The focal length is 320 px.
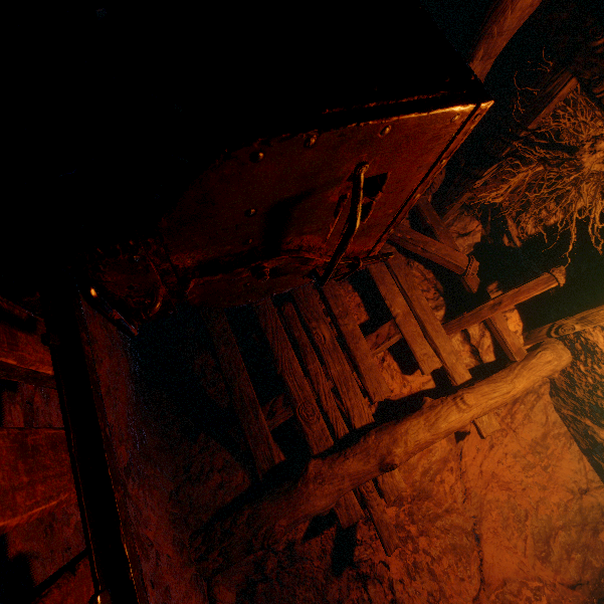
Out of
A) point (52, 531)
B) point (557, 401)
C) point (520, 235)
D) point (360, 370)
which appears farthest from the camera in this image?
point (557, 401)

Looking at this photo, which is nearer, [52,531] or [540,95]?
[52,531]

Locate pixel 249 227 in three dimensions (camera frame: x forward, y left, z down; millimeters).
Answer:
(978, 159, -226)

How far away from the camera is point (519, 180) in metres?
2.72

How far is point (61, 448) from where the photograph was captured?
104cm

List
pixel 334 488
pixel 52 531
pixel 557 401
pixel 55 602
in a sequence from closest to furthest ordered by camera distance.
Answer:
pixel 55 602 < pixel 52 531 < pixel 334 488 < pixel 557 401

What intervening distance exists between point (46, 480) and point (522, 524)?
4.76 metres

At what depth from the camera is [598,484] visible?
12.9 ft

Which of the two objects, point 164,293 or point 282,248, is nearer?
point 164,293

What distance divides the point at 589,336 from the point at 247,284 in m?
3.91

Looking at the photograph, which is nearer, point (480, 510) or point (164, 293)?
point (164, 293)

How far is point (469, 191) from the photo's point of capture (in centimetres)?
295

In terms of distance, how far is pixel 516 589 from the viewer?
10.9 ft

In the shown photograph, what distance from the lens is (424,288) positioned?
4.27 m

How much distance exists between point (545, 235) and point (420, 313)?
148 centimetres

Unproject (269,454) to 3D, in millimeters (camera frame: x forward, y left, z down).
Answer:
(3025, 302, 1432)

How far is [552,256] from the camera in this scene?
11.7 feet

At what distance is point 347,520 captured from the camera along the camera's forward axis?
9.67 ft

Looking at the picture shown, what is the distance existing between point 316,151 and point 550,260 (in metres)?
3.93

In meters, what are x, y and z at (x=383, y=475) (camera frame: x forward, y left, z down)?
(3.14, -0.79, 1.69)

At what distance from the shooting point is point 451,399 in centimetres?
325

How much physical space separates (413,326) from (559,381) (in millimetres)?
1993

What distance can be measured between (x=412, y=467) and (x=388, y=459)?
736 millimetres
